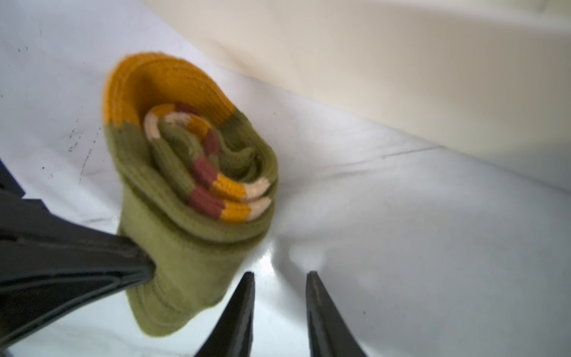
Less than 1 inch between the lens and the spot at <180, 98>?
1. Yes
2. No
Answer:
2. No
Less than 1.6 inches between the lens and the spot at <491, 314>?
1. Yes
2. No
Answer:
2. No
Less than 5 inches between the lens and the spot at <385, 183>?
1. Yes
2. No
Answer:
1. Yes
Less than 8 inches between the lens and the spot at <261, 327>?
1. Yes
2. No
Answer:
1. Yes
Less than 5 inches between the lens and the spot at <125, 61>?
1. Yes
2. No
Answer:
1. Yes
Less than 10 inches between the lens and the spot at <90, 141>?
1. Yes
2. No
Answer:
1. Yes
